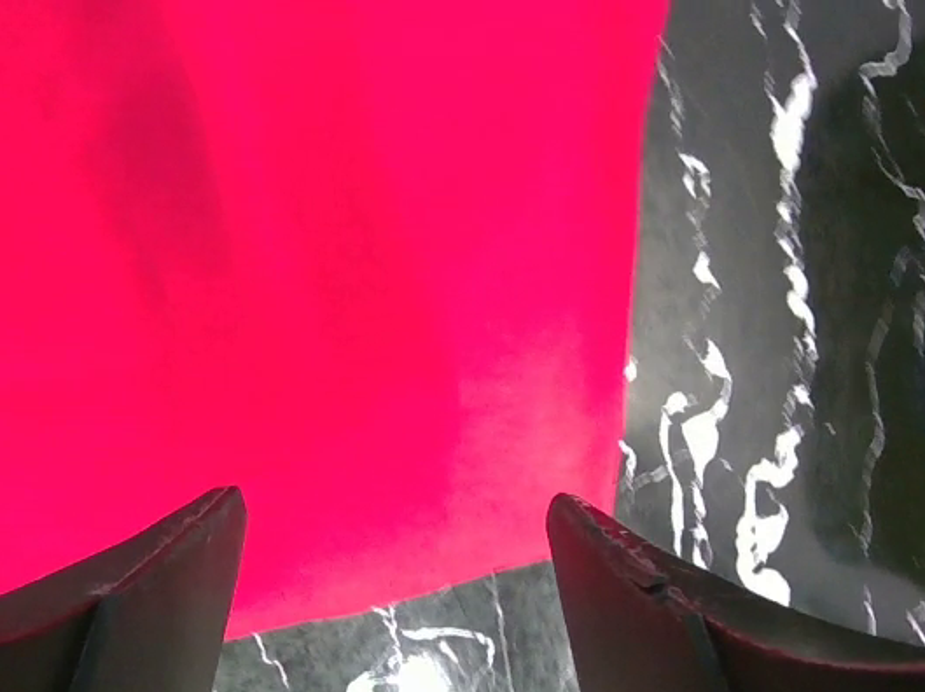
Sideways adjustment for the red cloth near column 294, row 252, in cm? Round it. Just about 3 centimeters to the left.
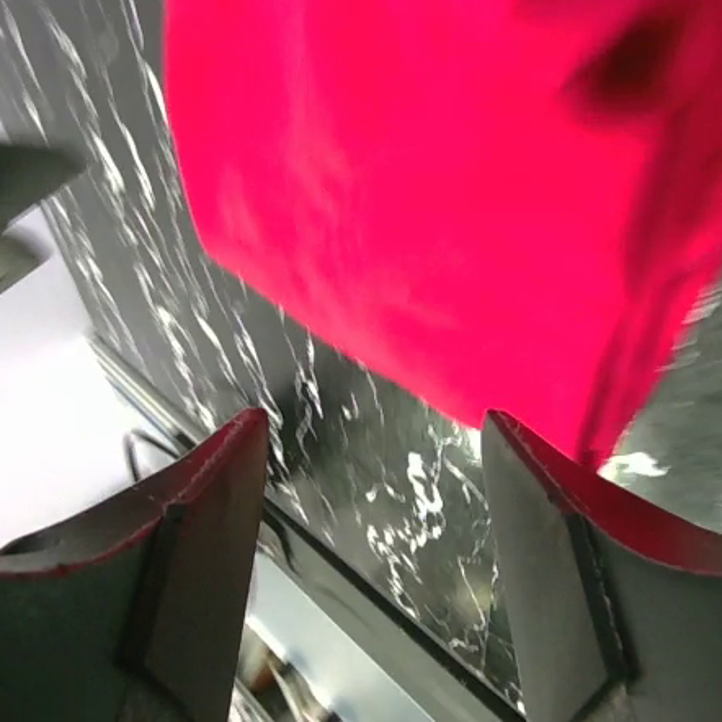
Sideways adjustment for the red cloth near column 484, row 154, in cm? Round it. Just about 3 centimeters to the right.
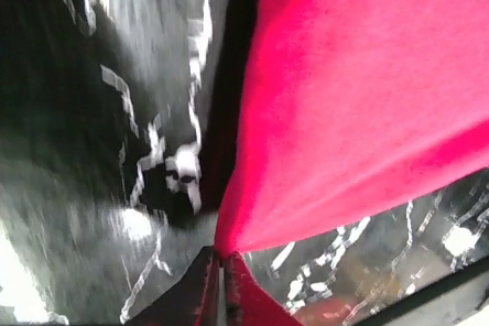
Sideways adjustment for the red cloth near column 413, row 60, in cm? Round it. Just about 6 centimeters to the right.
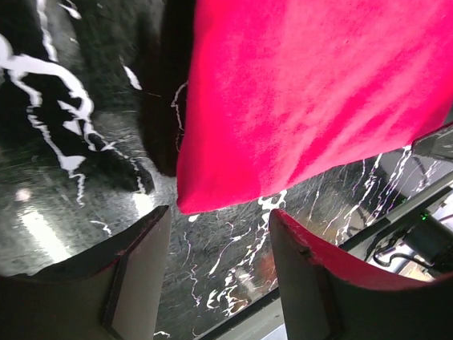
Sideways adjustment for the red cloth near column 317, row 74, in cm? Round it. Just about 4 centimeters to the right.
